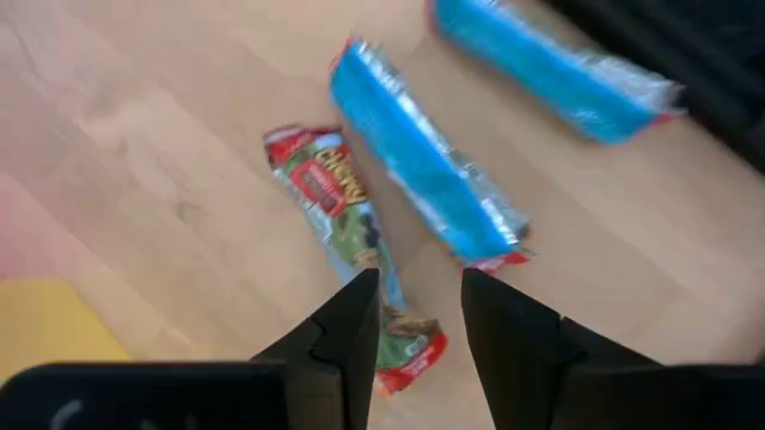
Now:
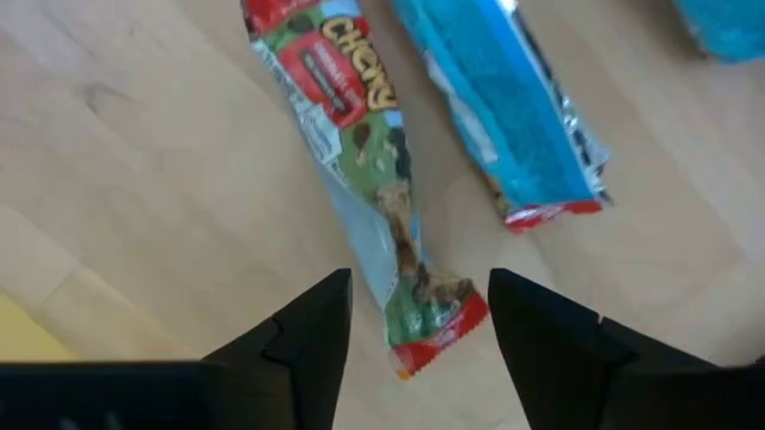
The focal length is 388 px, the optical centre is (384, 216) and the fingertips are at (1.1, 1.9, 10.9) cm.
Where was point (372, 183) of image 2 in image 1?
[351, 252]
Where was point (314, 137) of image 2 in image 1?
[316, 225]
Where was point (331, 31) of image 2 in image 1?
[321, 157]
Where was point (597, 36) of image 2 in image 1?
[515, 137]
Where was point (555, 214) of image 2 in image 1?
[498, 266]
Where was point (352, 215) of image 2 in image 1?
[344, 276]
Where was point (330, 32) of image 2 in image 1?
[320, 158]
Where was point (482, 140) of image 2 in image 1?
[434, 217]
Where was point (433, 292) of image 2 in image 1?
[401, 327]
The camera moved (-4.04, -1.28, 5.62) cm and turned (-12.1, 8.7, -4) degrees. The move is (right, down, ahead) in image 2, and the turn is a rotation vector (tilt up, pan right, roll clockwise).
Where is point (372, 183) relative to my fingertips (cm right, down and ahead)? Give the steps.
In image 1: (351, 252)
Lens distortion: small
Without the rotation = (351, 252) rotated by (12.1, -8.7, 4) degrees = (290, 165)
Disparity in x = 290 - 372 = -82 px
Pixels from centre = 290 - 384 = -94 px
Depth = (focal length * move right - pixels from centre * move ahead) / disparity = (388 * (-4.04) - (-94) * 5.62) / (-82) = (-1567.52 - (-528.28)) / (-82) = -1039.24 / (-82) = 12.7 cm
Right of the camera = (x - centre x) * depth / focal length = (372 - 384) * 12.7 / 388 = -0.4 cm
Down from the camera = (y - centre y) * depth / focal length = (183 - 216) * 12.7 / 388 = -1.1 cm
Offset = (right, down, depth) - fingertips = (-0.4, -1.1, 12.7) - (1.1, 1.9, 10.9) = (-1.5, -3.0, 1.8) cm
Between the fingers? no
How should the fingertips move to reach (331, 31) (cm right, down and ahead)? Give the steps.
In image 1: (321, 157)
Lens distortion: small
Without the rotation = (321, 157) rotated by (12.1, -8.7, 4) degrees = (260, 58)
Disparity in x = 260 - 331 = -71 px
Pixels from centre = 260 - 384 = -124 px
Depth = (focal length * move right - pixels from centre * move ahead) / disparity = (388 * (-4.04) - (-124) * 5.62) / (-71) = (-1567.52 - (-696.88)) / (-71) = -870.64 / (-71) = 12.3 cm
Right of the camera = (x - centre x) * depth / focal length = (331 - 384) * 12.3 / 388 = -1.7 cm
Down from the camera = (y - centre y) * depth / focal length = (31 - 216) * 12.3 / 388 = -5.9 cm
Offset = (right, down, depth) - fingertips = (-1.7, -5.9, 12.3) - (1.1, 1.9, 10.9) = (-2.8, -7.8, 1.4) cm
Between the fingers? no
